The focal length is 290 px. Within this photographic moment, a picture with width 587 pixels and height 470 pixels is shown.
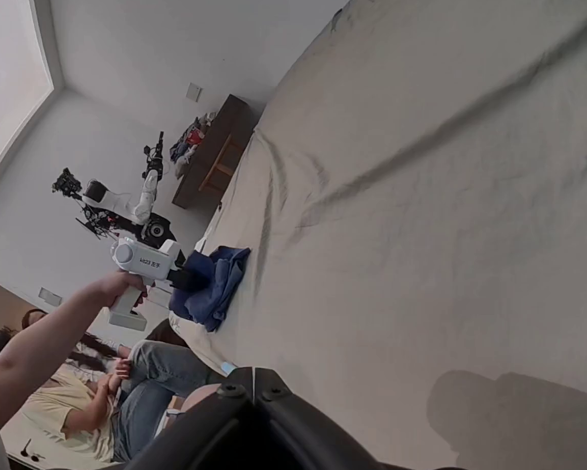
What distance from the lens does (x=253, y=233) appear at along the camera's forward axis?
0.65m

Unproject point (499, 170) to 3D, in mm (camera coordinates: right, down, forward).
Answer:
(161, -51, 188)

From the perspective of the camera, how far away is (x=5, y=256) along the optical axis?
156.1 cm

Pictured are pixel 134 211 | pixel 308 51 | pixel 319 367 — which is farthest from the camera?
pixel 134 211

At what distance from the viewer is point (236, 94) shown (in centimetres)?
183.9

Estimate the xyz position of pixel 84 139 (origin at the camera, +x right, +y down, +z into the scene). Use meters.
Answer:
(-1.868, -0.912, 2.074)

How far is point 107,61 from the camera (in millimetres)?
1690

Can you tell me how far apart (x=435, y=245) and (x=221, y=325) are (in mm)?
459

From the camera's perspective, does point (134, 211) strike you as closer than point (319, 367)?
No

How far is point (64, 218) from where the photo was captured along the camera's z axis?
1.89m

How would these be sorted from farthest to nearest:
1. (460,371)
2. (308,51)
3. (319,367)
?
(308,51), (319,367), (460,371)

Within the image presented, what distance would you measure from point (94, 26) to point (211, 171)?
144.6 cm

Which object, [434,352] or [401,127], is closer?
[434,352]

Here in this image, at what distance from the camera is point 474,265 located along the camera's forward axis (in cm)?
18.0

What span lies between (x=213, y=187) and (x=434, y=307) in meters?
1.97

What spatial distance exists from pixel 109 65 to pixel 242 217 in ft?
6.66

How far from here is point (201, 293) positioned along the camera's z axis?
0.60 meters

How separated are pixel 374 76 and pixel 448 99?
244mm

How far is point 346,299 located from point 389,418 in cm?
12.8

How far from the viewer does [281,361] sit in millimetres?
322

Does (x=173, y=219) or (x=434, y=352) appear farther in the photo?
(x=173, y=219)

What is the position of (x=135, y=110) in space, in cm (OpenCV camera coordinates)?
(-139.3, -115.8, 220.8)

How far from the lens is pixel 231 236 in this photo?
830mm
